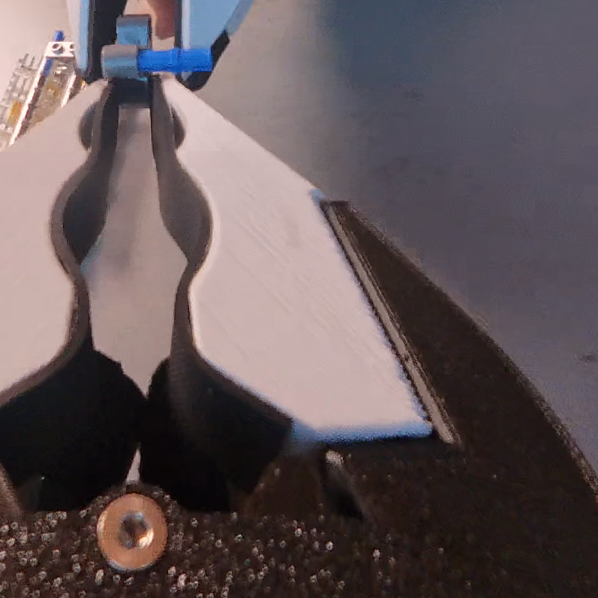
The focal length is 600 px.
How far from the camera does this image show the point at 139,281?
0.210m

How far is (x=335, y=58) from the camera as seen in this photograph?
0.238m

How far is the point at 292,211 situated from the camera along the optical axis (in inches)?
3.82

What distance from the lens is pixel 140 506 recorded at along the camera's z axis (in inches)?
2.27

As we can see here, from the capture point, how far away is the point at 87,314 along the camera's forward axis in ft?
0.249
